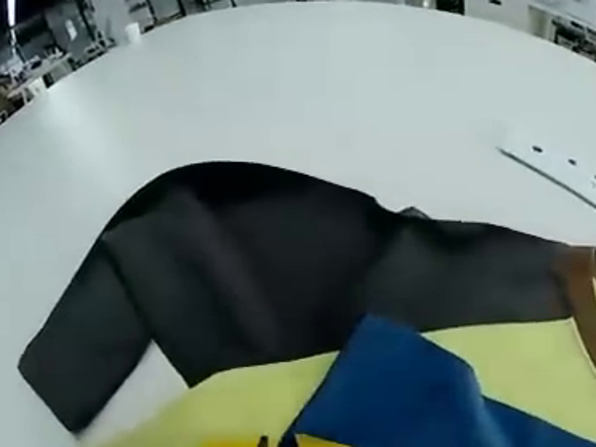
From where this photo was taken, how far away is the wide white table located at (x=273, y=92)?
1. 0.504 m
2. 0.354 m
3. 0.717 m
2. 0.354 m
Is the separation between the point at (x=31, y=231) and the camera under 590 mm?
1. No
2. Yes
2. Yes
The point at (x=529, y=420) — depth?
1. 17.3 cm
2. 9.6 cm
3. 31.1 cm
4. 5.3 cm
2. 9.6 cm
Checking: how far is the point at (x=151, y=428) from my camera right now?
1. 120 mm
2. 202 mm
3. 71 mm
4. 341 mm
1. 120 mm
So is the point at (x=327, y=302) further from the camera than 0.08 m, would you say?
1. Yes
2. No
1. Yes
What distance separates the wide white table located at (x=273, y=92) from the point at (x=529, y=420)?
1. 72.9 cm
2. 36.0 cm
2. 36.0 cm
